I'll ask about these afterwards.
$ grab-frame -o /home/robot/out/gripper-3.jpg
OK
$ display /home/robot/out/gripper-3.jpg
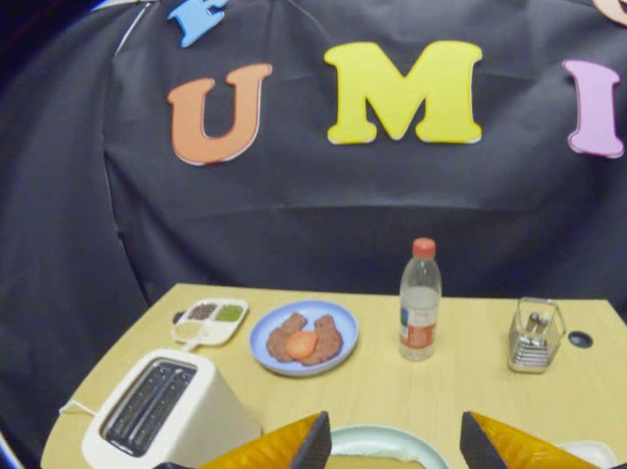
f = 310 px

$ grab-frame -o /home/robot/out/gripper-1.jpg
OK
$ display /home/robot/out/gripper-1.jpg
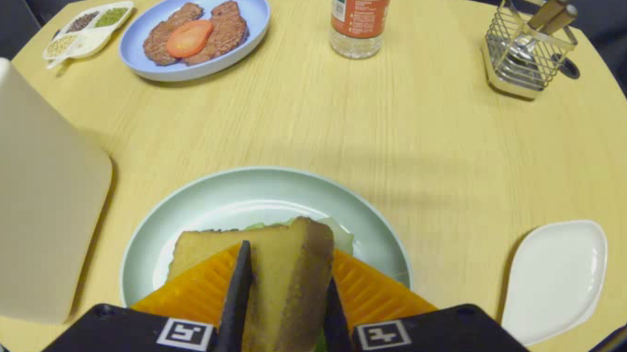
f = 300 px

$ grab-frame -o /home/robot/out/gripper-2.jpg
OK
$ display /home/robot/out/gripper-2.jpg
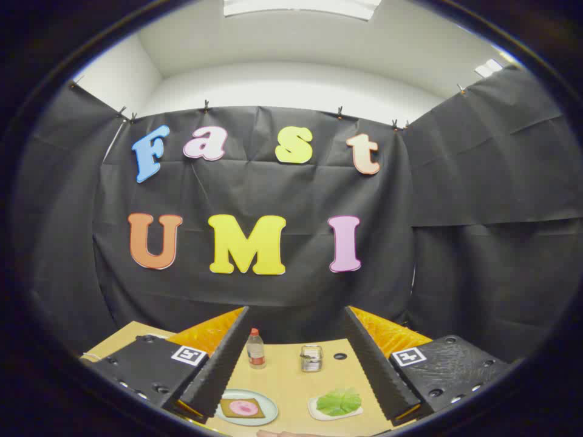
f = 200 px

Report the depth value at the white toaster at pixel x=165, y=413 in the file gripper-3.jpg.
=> I'd estimate 9.2 in.
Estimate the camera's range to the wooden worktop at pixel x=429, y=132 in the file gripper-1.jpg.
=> It's 11.0 in away.
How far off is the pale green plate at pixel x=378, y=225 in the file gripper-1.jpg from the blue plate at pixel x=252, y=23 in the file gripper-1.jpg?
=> Best guess: 12.8 in.
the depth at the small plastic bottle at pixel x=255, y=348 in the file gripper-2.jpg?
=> It's about 18.9 in away.
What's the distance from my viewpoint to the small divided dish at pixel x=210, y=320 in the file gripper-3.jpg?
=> Close to 24.7 in.
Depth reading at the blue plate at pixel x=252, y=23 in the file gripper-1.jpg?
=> The camera is 13.3 in from the blue plate at pixel x=252, y=23 in the file gripper-1.jpg.
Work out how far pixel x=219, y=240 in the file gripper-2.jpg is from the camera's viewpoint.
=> Close to 33.6 in.
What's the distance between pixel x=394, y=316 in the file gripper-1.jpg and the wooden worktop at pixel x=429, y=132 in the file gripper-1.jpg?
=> 9.2 in
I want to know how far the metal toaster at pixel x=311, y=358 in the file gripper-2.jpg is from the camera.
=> Depth: 20.2 in.
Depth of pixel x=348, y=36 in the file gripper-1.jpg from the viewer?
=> Somewhere near 11.5 in.
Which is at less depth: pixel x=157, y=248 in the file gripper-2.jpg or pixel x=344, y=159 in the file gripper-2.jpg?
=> Pixel x=157, y=248 in the file gripper-2.jpg, I think.
